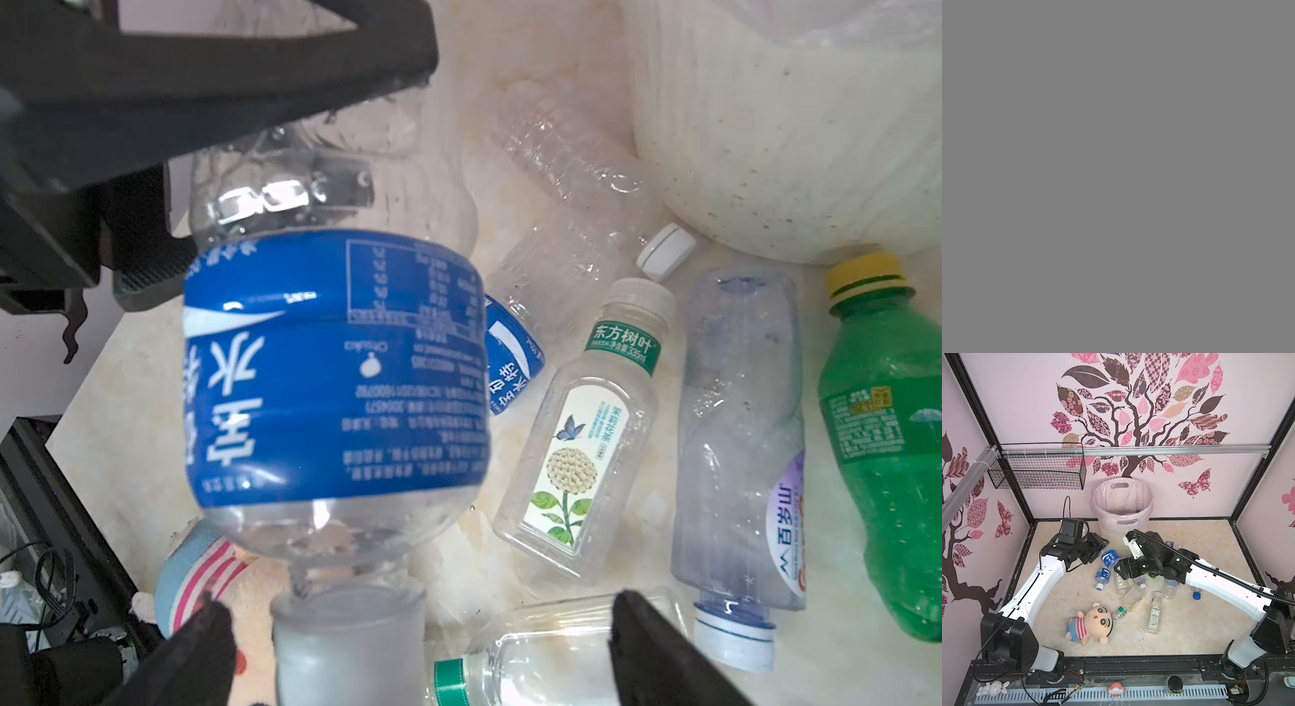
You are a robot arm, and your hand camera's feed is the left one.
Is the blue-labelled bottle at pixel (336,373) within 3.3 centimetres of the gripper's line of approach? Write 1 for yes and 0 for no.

0

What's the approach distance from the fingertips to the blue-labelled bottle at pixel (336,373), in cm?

0.7 centimetres.

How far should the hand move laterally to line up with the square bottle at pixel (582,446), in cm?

8.6 centimetres to the right.

